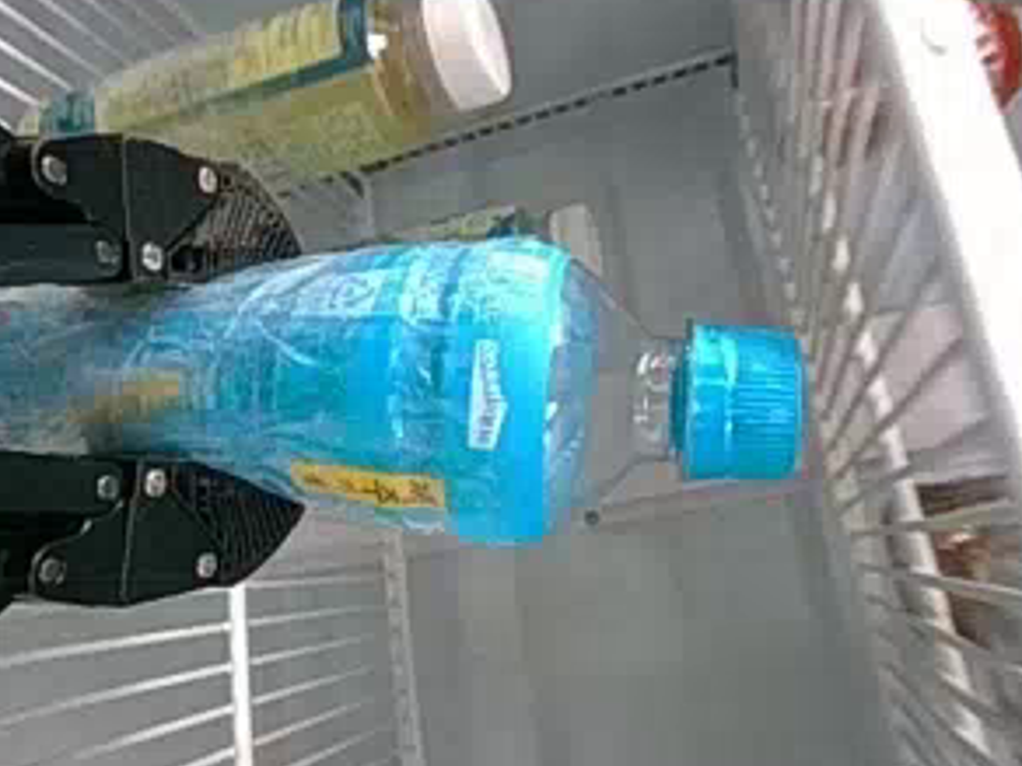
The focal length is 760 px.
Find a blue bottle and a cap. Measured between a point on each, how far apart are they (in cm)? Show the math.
Blue bottle: pixel (428, 386), depth ≈ 13.0 cm
Cap: pixel (736, 386), depth ≈ 14.1 cm
Offset in the image plane ≈ 5.5 cm
Depth offset = 14.1 − 13.0 = 1.1 cm
Total distance = √(offset in the image plane² + depth offset²) = √(5.5² + 1.1²) = 5.6 cm
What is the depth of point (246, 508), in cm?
16.2
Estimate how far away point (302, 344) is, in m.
0.139
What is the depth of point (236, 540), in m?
0.160
